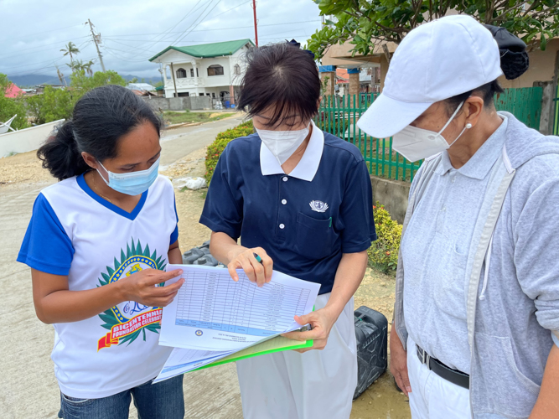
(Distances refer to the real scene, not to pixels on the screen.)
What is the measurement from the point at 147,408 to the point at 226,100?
36.4 metres

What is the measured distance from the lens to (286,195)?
144 centimetres

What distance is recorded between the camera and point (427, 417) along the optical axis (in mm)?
1329

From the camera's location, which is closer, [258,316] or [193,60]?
[258,316]

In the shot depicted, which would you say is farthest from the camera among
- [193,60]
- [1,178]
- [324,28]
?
[193,60]

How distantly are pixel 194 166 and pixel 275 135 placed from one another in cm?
861

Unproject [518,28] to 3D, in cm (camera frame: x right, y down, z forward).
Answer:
(208, -158, 331)

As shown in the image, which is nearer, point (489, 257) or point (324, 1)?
point (489, 257)

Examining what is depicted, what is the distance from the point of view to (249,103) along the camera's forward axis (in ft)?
4.33

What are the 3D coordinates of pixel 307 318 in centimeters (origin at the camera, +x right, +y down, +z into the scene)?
(9, 36, 125)

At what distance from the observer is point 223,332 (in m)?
1.31

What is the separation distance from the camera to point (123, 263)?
132 cm

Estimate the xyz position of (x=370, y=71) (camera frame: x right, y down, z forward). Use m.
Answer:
(5.87, -8.94, 24.64)

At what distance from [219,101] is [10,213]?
30.8 meters

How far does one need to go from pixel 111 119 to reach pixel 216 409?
190 cm

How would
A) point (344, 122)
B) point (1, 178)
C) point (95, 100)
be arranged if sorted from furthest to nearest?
point (1, 178)
point (344, 122)
point (95, 100)

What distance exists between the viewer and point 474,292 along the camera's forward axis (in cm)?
100

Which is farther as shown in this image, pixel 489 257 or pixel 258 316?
pixel 258 316

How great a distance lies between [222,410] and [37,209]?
1.74 m

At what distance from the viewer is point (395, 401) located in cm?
228

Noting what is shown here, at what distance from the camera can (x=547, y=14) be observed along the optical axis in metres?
3.74

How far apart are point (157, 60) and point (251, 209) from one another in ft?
136

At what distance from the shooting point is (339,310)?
1.37 m
